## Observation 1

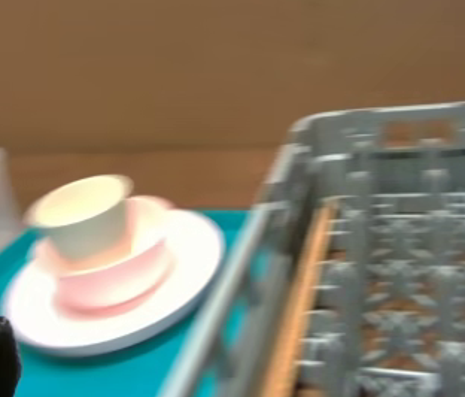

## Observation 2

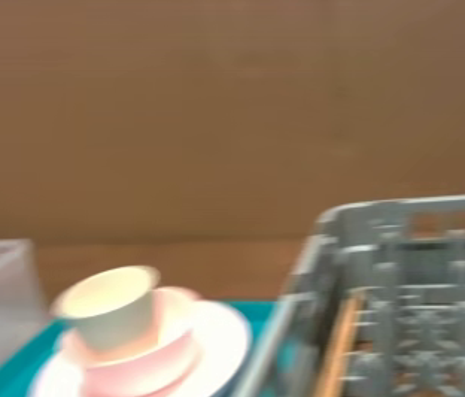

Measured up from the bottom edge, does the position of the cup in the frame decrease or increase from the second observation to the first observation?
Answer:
Increase
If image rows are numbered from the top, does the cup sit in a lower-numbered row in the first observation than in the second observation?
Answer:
Yes
